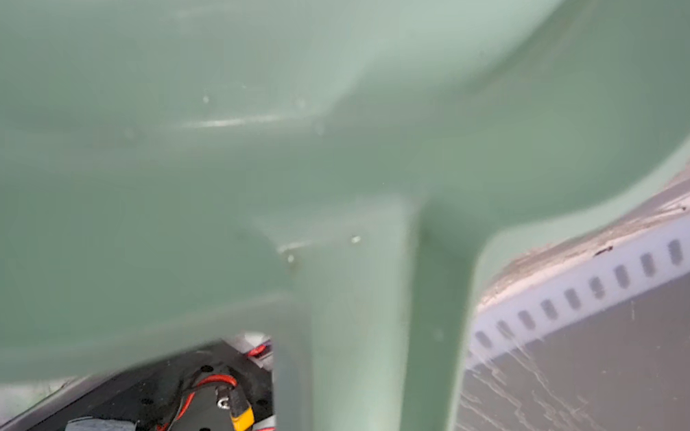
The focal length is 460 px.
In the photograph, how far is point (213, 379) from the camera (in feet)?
0.659

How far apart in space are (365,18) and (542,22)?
1.27 inches

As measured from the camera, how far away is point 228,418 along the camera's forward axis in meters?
0.230

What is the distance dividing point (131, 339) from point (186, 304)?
0.086ft

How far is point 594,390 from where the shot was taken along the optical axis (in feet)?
0.940

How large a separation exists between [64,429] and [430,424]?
0.644 feet

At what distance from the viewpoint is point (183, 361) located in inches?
7.87

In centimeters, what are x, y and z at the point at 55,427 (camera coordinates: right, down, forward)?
(-13.3, 9.2, 19.8)

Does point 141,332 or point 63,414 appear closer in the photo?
point 141,332

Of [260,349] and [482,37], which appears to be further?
[260,349]

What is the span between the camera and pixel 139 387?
0.208 metres

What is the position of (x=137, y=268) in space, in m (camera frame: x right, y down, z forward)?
(-0.028, 0.007, 0.059)

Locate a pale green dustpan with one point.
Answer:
(153, 68)

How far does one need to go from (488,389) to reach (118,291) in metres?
0.252

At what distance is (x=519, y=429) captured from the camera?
1.013 feet

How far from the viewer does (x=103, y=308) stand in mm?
60

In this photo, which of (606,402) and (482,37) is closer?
(482,37)

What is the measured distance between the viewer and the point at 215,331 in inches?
5.80
